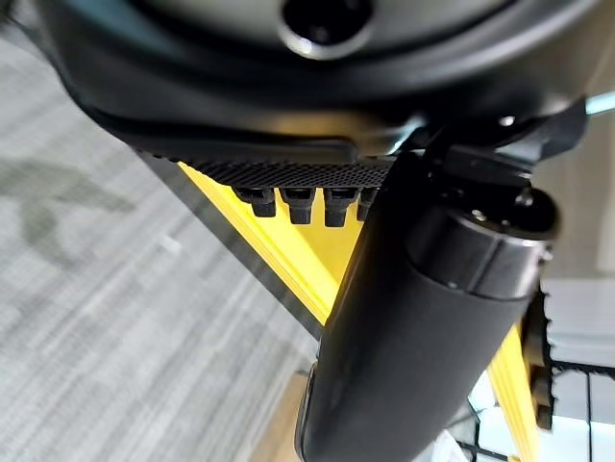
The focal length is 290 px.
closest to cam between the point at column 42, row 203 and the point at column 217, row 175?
point at column 217, row 175
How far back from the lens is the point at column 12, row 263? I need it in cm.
50.1
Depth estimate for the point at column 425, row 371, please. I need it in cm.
6.1
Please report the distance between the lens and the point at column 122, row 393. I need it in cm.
61.1
